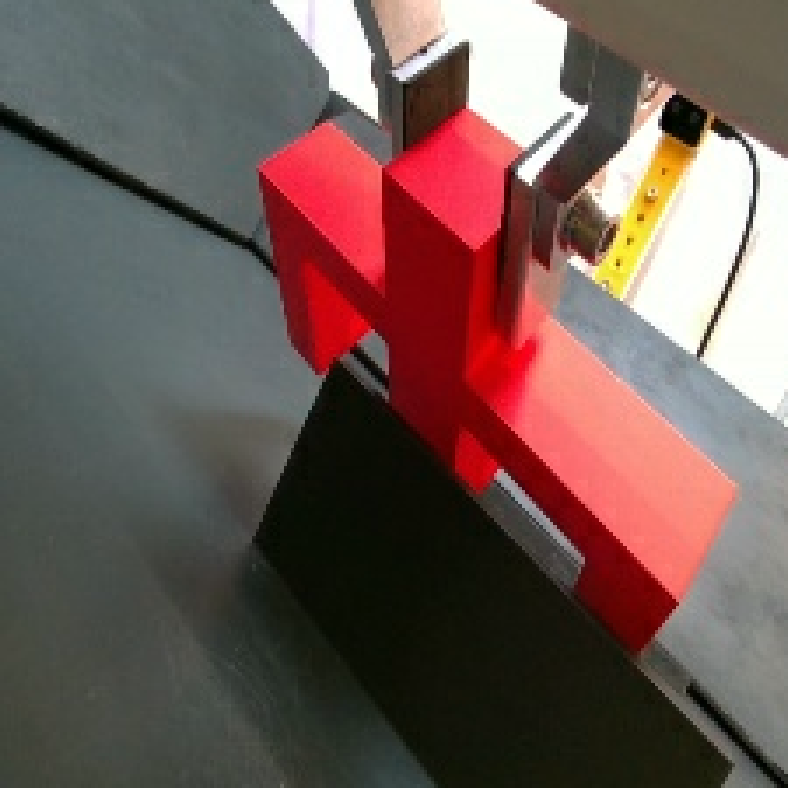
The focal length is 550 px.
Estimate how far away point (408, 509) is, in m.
0.142
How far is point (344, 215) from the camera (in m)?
0.172
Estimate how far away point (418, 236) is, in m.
0.130
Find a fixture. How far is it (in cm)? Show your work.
Location: (439, 639)
Endpoints: (390, 716), (539, 573)
Apparent size = √((539 − 390)² + (716 − 573)²) = 207 px
Actual size ≈ 4.8 cm
Distance = focal length × actual size ÷ apparent size = 550 × 4.8 ÷ 207 = 12.8 cm
